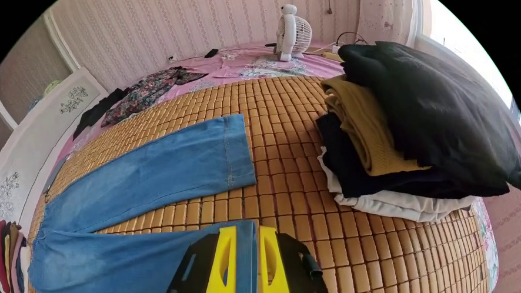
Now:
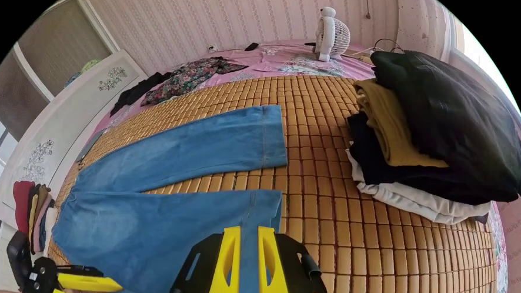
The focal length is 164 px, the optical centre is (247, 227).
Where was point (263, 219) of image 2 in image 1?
hidden
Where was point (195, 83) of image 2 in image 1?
[154, 98]
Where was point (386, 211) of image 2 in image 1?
[367, 221]
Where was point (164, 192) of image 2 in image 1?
[128, 228]
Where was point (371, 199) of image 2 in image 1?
[351, 210]
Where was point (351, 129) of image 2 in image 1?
[321, 132]
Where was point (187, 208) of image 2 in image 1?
[154, 245]
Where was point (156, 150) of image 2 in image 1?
[117, 178]
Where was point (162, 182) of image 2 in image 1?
[125, 215]
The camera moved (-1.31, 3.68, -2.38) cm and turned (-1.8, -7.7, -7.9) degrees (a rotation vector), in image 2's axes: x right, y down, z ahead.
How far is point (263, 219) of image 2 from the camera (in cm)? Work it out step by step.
Match in image 1: hidden, so can't triangulate
Depth by eye ≈ 24.7 cm
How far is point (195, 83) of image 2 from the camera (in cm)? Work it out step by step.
Match in image 1: (154, 98)
Lens distortion: too large to triangulate
Depth by eye ≈ 58.0 cm
